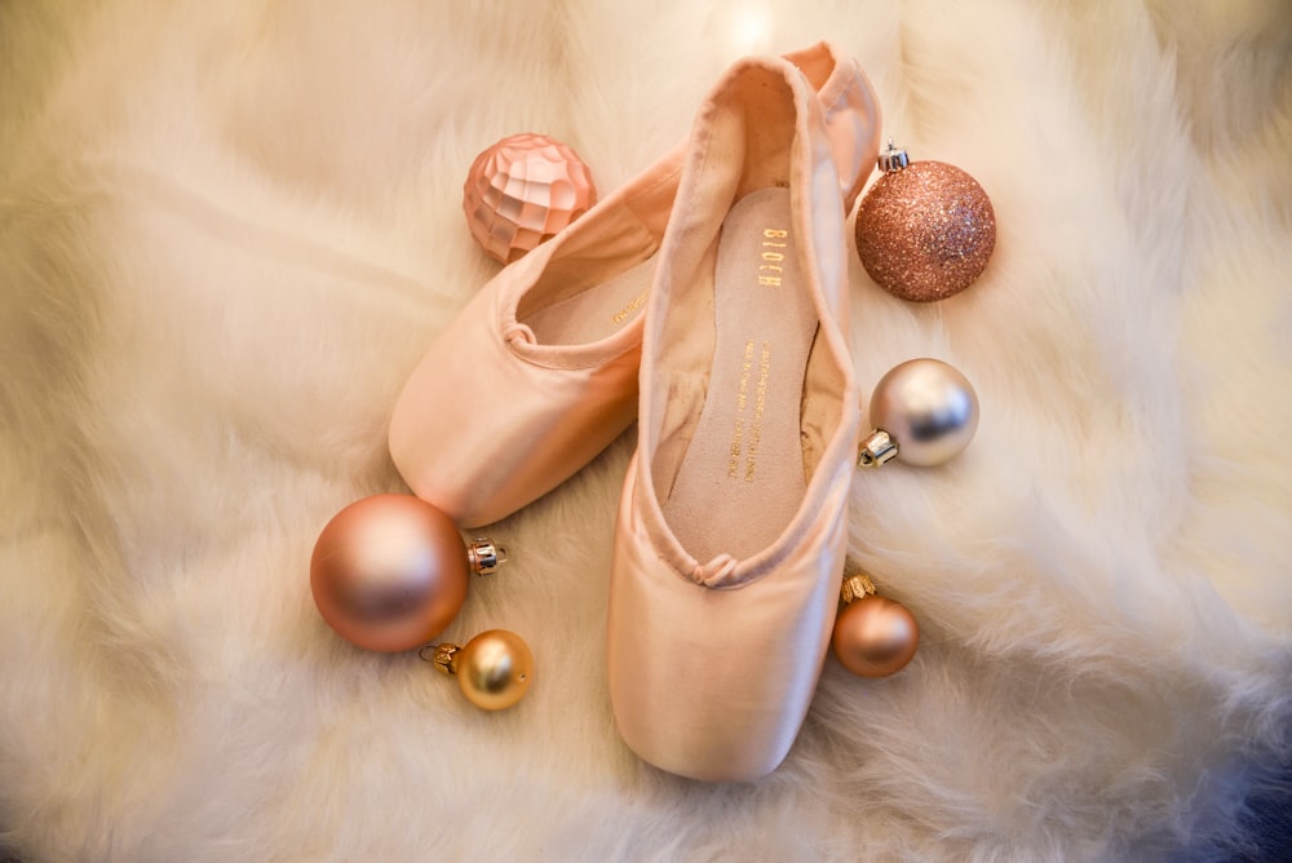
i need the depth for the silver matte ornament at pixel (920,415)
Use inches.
16.2 inches.

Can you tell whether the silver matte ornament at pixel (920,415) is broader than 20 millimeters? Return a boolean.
True

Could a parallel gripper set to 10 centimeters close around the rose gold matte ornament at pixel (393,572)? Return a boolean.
True

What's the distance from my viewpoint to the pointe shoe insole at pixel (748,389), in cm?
44.2 centimeters.

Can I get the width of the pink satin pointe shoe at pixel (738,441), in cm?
7.0 centimeters.

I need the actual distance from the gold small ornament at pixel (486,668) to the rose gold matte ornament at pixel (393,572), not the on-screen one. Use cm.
4.5 centimeters.

